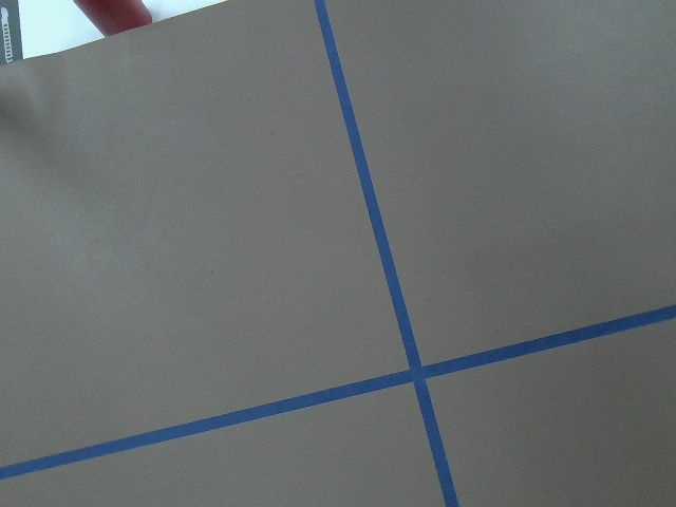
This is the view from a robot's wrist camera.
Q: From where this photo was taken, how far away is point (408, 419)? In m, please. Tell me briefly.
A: Somewhere near 0.398 m.
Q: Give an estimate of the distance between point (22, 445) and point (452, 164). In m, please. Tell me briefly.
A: My estimate is 0.455 m.
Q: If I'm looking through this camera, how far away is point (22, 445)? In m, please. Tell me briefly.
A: The camera is 0.432 m from point (22, 445).
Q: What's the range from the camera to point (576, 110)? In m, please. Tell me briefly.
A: It's roughly 0.434 m from the lens.
